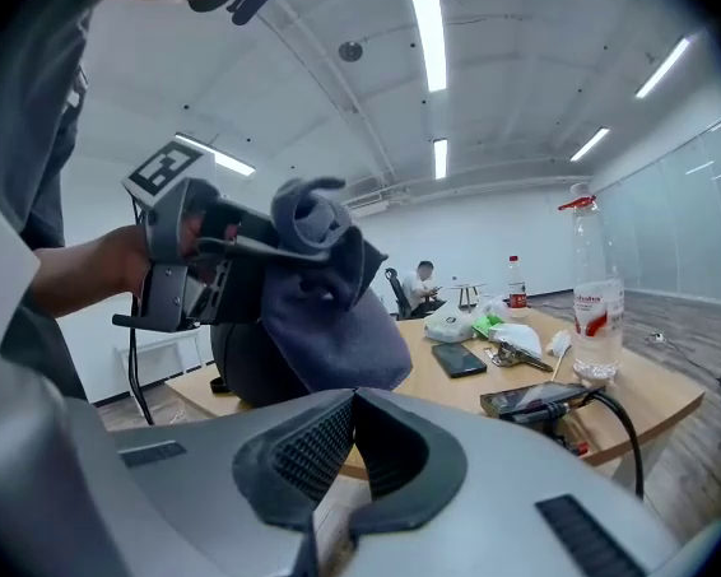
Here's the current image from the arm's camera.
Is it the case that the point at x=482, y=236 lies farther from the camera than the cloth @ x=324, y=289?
Yes.

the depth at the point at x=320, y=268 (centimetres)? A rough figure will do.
15 cm.

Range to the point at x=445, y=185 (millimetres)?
4001 mm.

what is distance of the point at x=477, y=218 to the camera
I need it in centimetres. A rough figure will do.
398 cm.

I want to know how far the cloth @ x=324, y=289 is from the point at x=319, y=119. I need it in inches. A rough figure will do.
134 in.

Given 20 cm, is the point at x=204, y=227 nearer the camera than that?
Yes.

